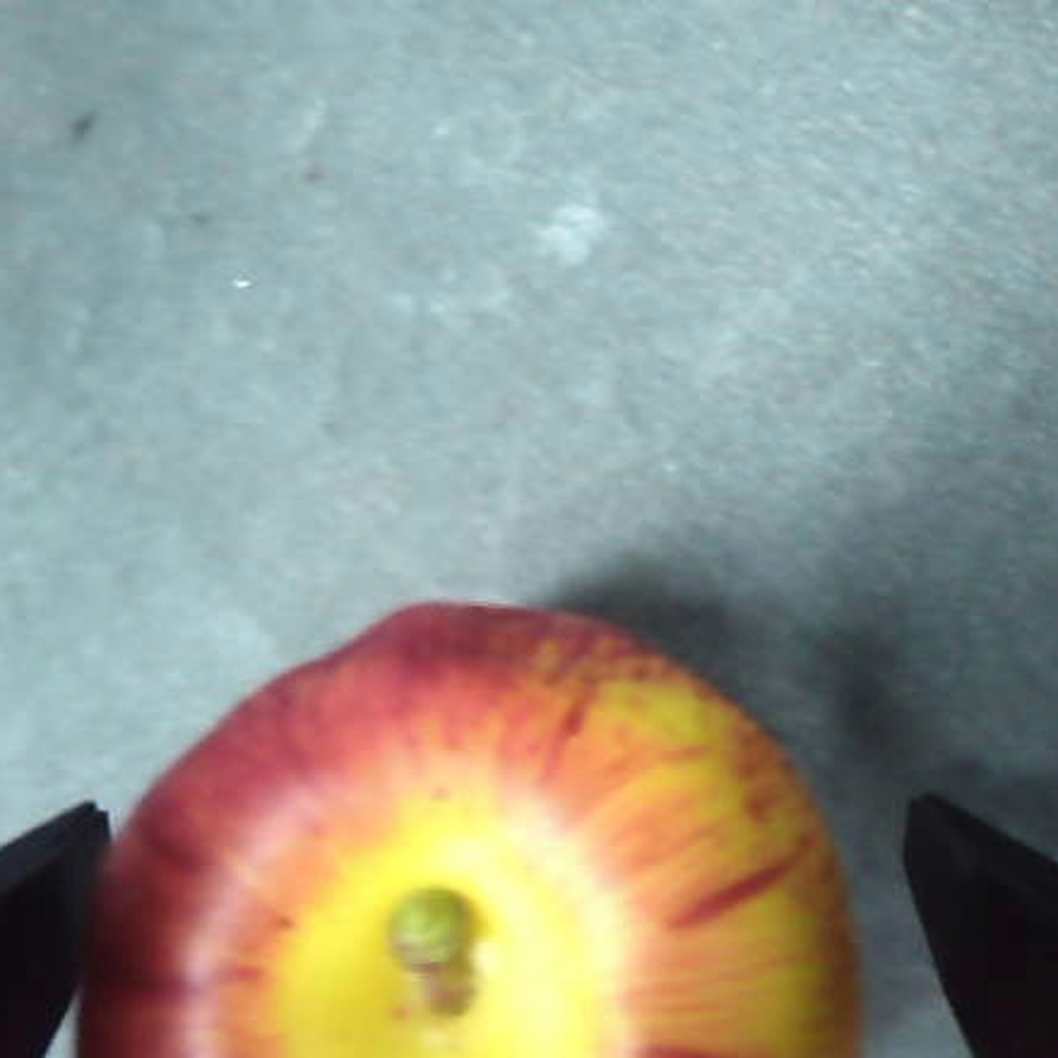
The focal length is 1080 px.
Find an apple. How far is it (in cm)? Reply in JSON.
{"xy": [484, 890], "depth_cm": 8.6}
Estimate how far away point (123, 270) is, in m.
0.170
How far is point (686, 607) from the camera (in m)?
0.146
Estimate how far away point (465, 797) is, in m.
0.087
